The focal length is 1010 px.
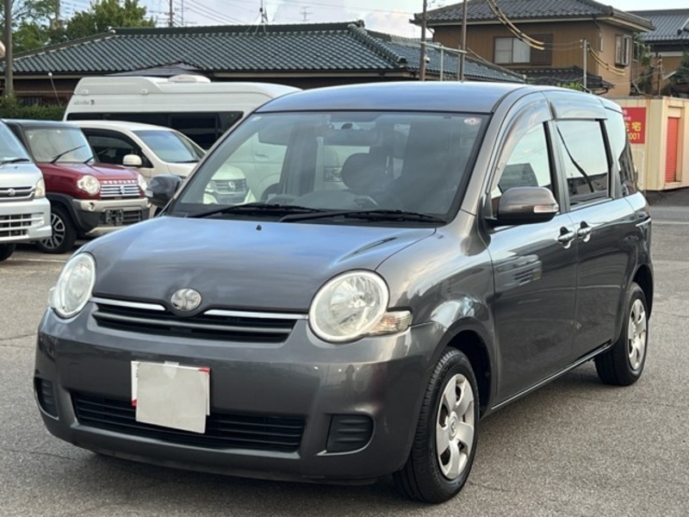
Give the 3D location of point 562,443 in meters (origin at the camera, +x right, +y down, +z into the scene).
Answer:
(1.07, 0.91, 4.93)

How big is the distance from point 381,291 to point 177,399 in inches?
32.9

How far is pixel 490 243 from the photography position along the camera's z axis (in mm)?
4391

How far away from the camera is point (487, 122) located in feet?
15.4

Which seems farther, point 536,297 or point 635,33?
point 635,33

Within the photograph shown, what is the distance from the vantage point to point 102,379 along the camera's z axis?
3.76 m

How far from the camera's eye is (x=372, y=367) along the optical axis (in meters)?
3.54

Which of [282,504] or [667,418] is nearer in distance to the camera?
[282,504]

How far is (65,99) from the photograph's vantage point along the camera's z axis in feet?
111

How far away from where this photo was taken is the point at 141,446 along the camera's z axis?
147 inches

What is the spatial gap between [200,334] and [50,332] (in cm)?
69

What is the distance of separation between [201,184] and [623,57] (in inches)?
1882

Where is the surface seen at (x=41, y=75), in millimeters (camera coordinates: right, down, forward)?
(-10135, -6127, 33656)

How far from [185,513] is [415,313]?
117 cm

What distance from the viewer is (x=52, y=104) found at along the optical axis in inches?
1348

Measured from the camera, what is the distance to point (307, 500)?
400 centimetres

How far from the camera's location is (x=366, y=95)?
16.7ft

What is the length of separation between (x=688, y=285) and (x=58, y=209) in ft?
25.9

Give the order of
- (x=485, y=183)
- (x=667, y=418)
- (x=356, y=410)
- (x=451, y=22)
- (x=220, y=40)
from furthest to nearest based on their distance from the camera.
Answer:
(x=451, y=22) > (x=220, y=40) > (x=667, y=418) > (x=485, y=183) > (x=356, y=410)

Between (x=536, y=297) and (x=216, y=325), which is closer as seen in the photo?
(x=216, y=325)

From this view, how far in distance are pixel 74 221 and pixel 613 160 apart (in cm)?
869

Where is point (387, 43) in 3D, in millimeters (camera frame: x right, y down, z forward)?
(1348, -6793, 31781)

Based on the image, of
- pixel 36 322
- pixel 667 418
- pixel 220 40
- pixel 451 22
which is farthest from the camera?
pixel 451 22
